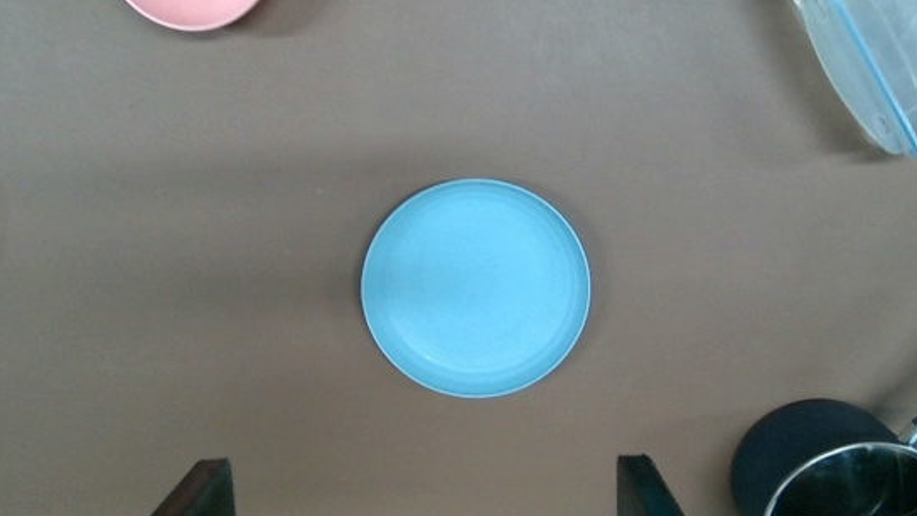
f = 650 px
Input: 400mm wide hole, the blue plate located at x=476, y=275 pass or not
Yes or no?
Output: Yes.
